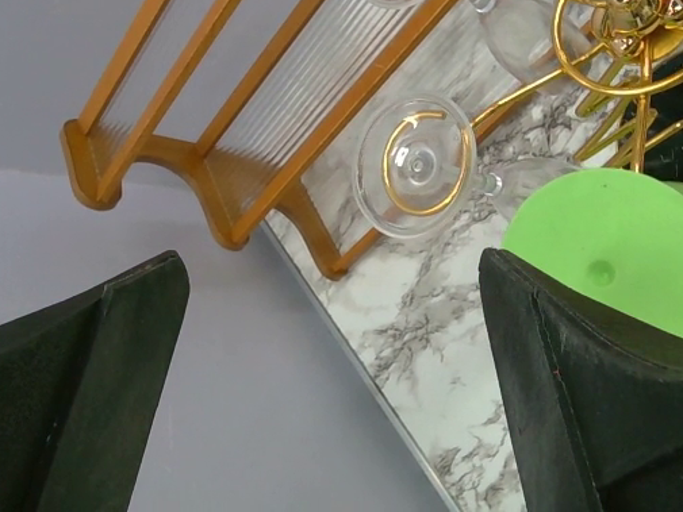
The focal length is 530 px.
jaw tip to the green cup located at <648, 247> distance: 10.9 centimeters
